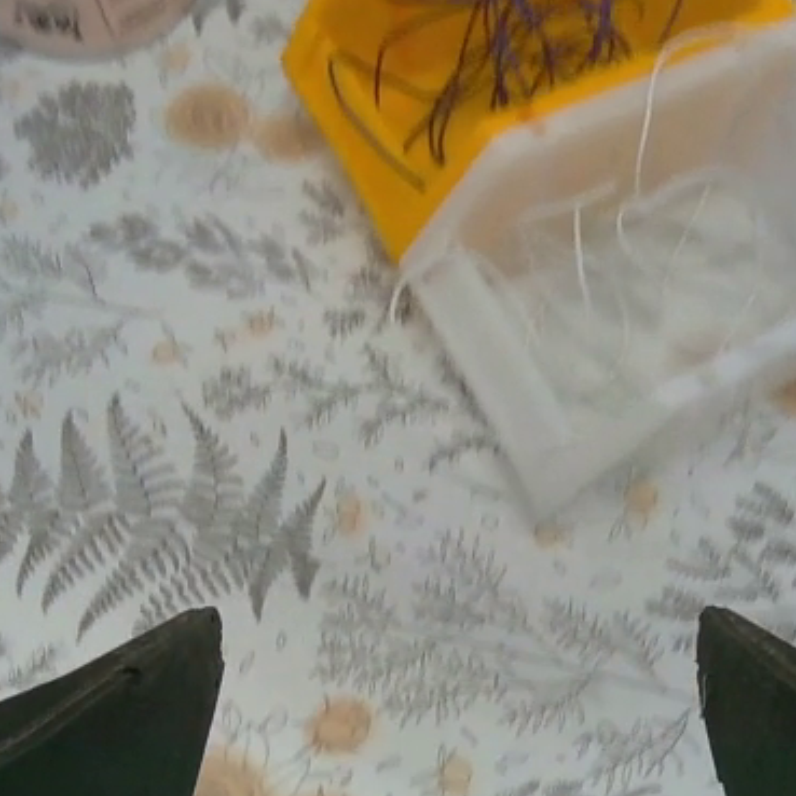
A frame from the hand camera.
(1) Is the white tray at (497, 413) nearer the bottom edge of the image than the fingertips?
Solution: No
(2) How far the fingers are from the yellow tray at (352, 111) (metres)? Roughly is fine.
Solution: Around 0.28m
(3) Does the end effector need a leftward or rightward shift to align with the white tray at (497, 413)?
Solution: Right
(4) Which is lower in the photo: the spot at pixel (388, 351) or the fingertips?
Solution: The fingertips
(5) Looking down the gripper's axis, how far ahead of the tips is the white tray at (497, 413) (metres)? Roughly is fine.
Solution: Around 0.15m
